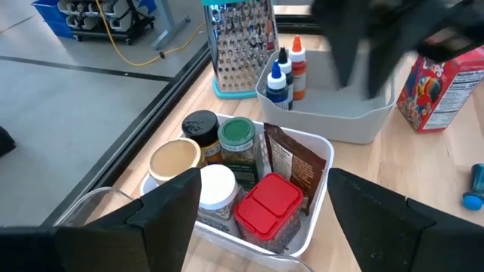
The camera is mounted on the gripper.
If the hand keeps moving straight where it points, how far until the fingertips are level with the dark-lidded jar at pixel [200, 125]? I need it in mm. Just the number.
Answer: 186
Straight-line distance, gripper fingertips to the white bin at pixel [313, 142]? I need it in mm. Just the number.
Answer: 198
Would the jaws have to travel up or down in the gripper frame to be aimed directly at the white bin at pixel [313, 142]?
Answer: down
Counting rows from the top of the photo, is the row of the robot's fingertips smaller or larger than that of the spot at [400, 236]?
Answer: smaller
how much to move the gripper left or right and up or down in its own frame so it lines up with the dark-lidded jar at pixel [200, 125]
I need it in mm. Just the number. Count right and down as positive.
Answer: (-63, 30)
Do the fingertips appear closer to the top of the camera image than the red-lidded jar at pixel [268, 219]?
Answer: yes
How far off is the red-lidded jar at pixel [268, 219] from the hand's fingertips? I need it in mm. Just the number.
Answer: 138
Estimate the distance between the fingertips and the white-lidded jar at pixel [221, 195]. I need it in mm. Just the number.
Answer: 130
